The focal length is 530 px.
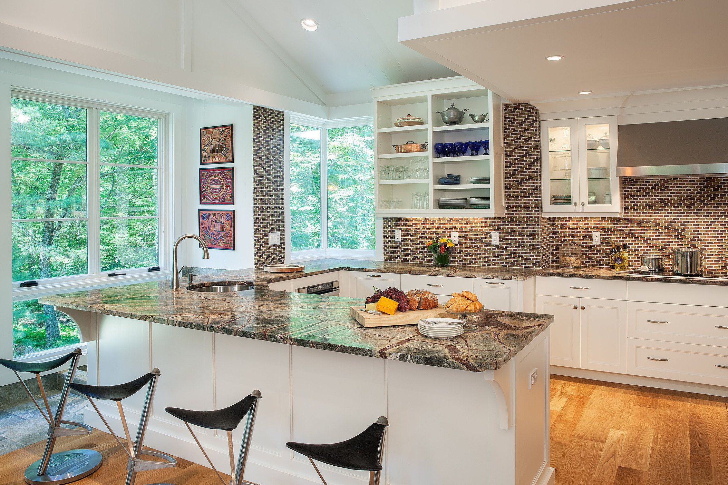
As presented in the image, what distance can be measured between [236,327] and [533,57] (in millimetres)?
2499

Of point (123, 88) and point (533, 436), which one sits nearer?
point (533, 436)

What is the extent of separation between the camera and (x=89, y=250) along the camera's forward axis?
15.8ft

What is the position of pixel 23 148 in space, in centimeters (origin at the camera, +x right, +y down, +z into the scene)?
(-277, -77, 429)

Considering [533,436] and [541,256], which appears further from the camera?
[541,256]

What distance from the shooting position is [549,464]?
2.97 metres

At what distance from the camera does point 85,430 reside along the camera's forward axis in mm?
3115

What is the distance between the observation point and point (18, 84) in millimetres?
4168

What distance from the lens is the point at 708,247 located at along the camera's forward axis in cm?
467

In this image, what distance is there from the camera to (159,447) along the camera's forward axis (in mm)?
3300

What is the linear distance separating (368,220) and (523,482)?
3972 millimetres

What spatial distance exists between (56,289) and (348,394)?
3207mm

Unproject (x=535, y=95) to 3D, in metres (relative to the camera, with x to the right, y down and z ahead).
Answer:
(1.48, -1.27, 4.56)

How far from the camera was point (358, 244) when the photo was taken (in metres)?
6.18

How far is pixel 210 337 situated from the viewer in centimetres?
301

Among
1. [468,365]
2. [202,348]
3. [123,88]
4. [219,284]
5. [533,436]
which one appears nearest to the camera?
[468,365]

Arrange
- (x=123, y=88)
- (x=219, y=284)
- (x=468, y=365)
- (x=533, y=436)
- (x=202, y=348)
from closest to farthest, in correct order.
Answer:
(x=468, y=365)
(x=533, y=436)
(x=202, y=348)
(x=219, y=284)
(x=123, y=88)

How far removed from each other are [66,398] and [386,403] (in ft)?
6.01

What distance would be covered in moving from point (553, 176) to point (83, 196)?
4.32 metres

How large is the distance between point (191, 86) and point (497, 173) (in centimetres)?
281

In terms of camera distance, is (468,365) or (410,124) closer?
(468,365)

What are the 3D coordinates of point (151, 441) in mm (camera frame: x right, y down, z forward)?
(-1343, 1260, 3347)

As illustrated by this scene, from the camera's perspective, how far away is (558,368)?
488 cm
